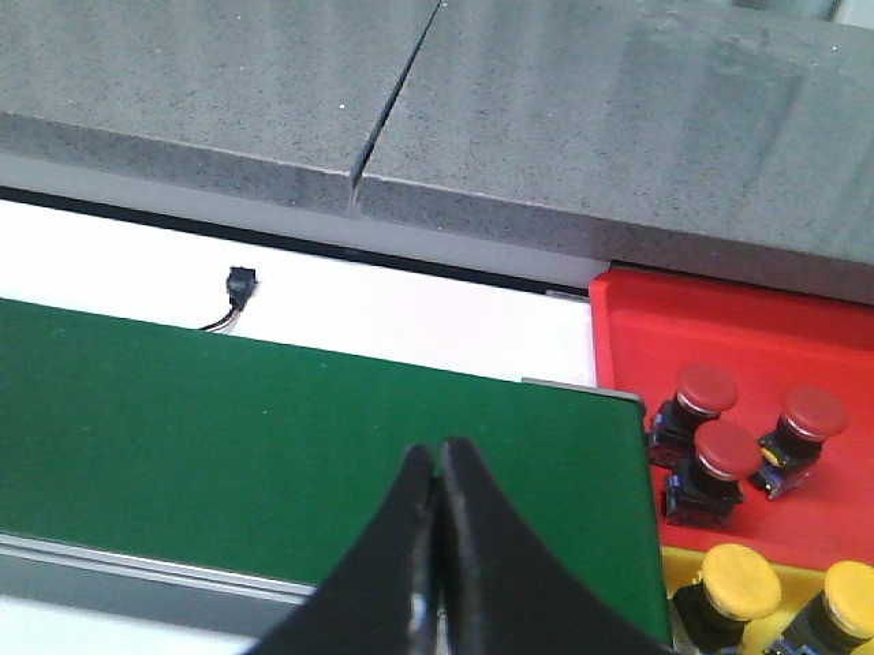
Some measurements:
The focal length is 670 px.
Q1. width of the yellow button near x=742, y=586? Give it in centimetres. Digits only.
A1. 3.6

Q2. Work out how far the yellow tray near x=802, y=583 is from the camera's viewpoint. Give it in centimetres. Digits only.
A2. 37.5

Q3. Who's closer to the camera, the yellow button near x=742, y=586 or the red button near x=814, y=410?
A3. yellow button

